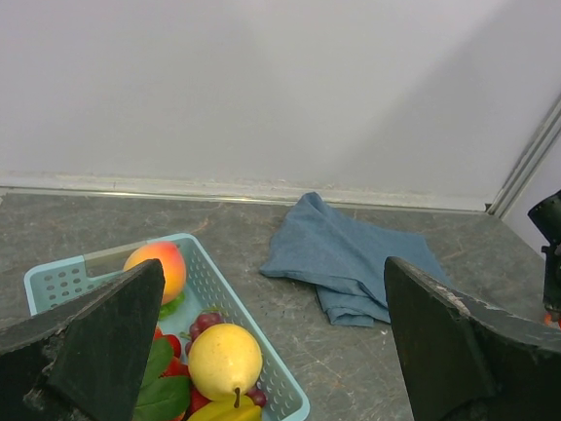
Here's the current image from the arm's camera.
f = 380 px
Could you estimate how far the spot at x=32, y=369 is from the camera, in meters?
0.068m
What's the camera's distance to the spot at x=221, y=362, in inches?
14.2in
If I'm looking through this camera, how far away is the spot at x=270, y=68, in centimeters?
68.1cm
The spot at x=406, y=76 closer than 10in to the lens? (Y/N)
N
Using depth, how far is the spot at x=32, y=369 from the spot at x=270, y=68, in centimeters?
67.5cm
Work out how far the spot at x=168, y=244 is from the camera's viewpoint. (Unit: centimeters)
47.4cm
